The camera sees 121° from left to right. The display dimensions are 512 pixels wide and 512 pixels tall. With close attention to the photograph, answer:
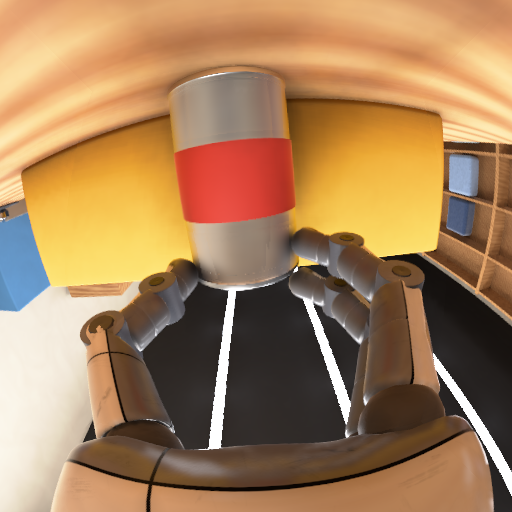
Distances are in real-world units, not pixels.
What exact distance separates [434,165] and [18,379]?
257.6 centimetres

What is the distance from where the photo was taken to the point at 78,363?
6.493ft

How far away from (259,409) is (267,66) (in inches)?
104.32

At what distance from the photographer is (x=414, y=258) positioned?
491.9cm

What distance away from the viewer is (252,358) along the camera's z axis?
2875mm

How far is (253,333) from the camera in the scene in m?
3.339

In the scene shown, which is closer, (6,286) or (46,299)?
(6,286)

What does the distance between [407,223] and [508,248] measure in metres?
3.297

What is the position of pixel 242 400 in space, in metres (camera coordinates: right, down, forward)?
(-0.144, 1.542, 2.277)

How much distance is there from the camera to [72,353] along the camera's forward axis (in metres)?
1.927

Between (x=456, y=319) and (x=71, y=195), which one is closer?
(x=71, y=195)

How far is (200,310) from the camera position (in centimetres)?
400.7

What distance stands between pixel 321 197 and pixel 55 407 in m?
2.782

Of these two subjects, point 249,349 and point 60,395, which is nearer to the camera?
point 60,395

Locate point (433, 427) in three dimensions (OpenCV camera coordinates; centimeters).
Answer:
(2.8, 2.7, 2.4)

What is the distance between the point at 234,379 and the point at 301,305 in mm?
1747

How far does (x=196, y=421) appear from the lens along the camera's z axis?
2033 mm

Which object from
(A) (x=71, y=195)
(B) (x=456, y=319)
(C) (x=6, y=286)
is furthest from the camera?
(B) (x=456, y=319)

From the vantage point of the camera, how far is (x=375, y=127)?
0.457ft

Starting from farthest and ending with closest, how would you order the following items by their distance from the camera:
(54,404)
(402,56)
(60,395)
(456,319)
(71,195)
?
(456,319) > (60,395) > (54,404) > (71,195) > (402,56)

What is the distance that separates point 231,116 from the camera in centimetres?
8.6

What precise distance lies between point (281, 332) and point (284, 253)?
337.5 centimetres

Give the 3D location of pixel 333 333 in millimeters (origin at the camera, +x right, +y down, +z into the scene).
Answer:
(1070, 1070, 3125)
